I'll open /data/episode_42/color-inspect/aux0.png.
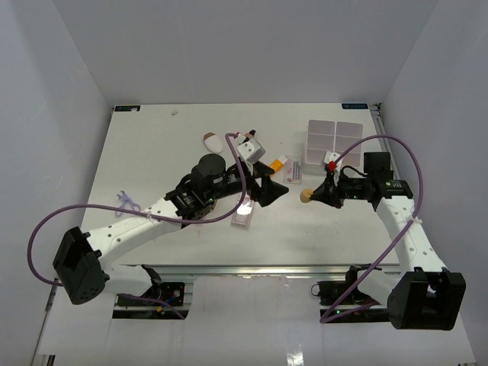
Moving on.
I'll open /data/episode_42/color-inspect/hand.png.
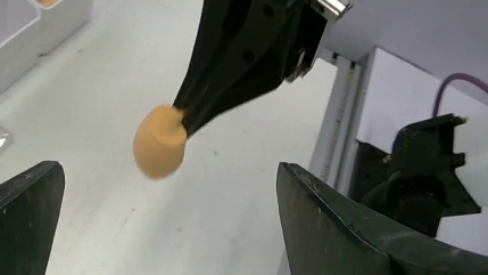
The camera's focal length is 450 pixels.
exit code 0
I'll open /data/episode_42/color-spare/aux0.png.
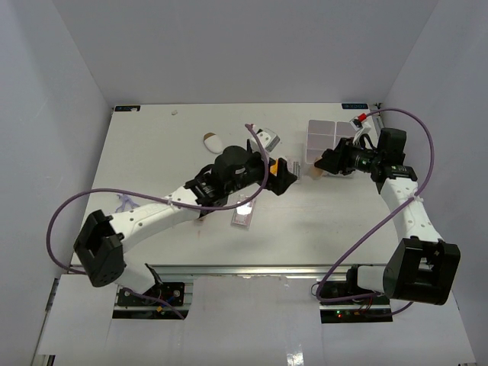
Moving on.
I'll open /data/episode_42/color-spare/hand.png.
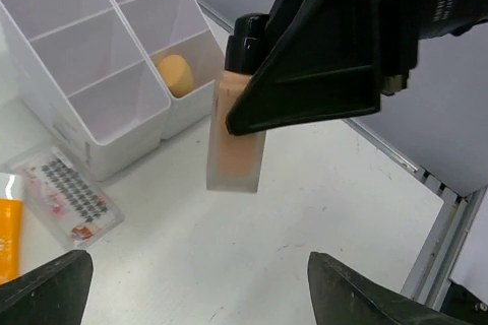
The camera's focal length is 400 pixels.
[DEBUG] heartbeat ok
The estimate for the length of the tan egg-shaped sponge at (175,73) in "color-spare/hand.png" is 4.2 cm.
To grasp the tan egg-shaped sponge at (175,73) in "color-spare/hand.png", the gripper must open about 2.9 cm.
